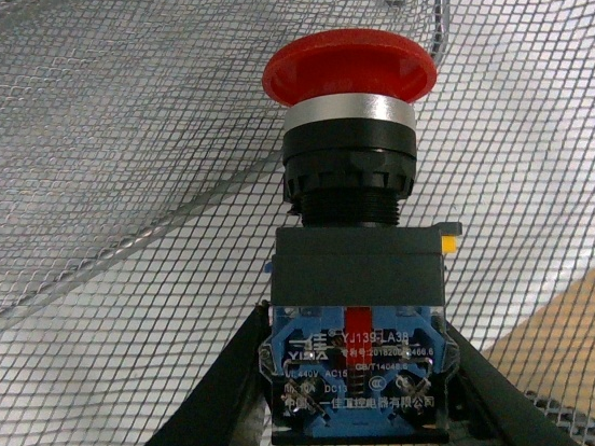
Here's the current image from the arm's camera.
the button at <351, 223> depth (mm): 86
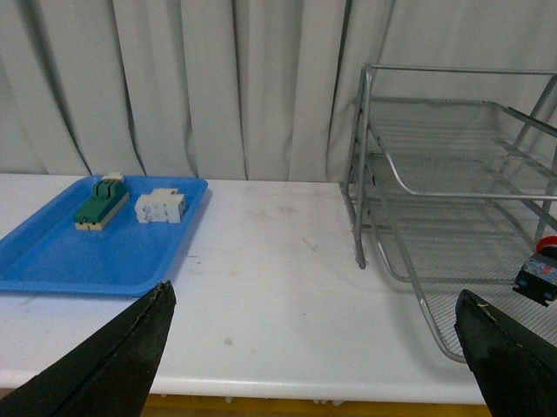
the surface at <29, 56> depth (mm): 581
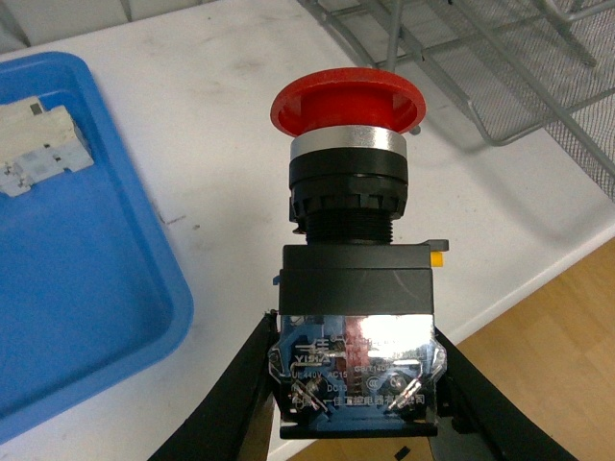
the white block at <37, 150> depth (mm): 303
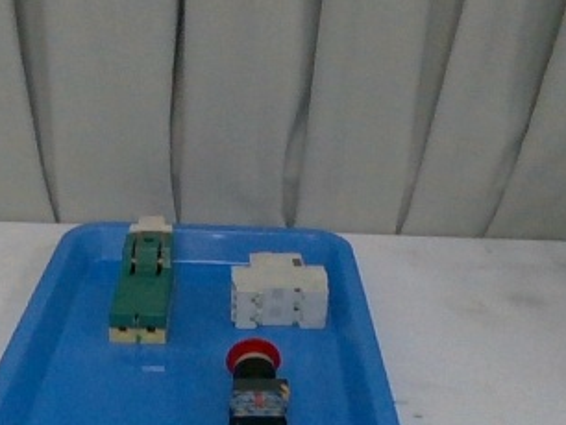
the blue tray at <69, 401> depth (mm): 495
